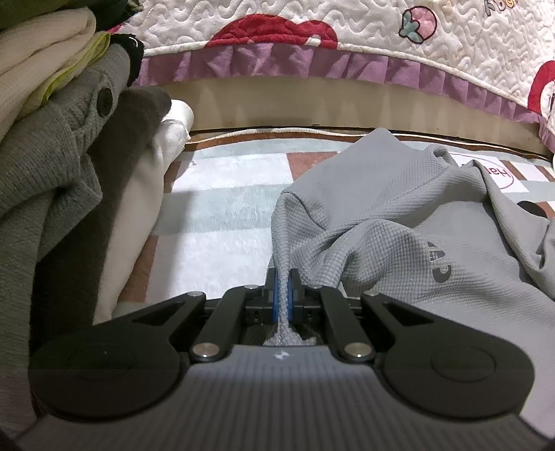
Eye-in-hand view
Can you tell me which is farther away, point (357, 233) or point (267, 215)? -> Point (267, 215).
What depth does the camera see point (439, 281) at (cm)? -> 14.5cm.
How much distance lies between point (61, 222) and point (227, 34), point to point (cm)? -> 31.2cm.
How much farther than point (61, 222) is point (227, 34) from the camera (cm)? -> 18.9cm.
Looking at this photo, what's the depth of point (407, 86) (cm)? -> 34.8cm.
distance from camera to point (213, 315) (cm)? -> 7.7cm.
